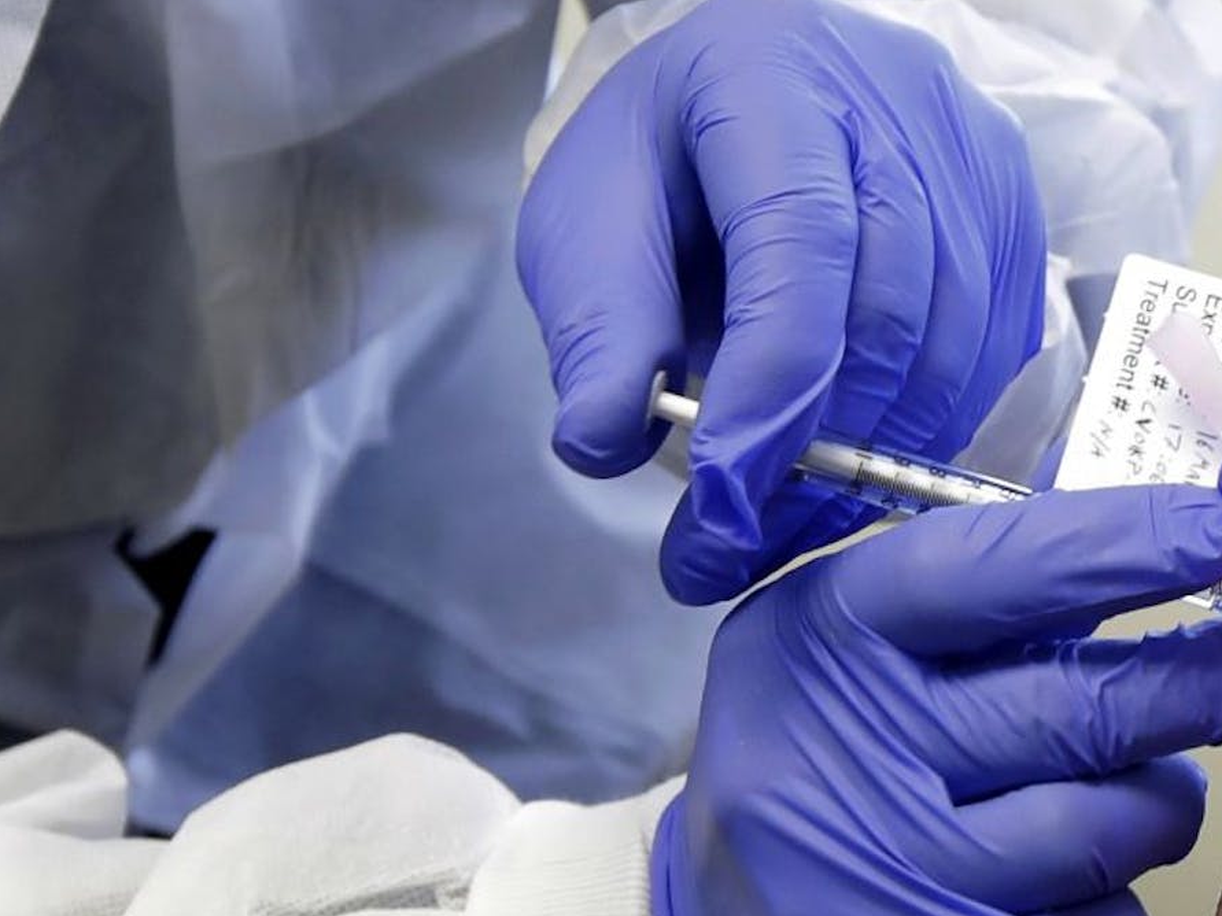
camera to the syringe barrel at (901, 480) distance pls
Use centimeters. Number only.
45.1
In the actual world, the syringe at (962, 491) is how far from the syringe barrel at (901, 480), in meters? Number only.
0.011
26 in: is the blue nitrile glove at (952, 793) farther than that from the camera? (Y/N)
N
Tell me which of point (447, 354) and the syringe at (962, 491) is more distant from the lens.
point (447, 354)
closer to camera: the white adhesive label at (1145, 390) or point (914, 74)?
white adhesive label at (1145, 390)
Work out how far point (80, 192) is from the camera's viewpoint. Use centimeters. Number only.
52.6
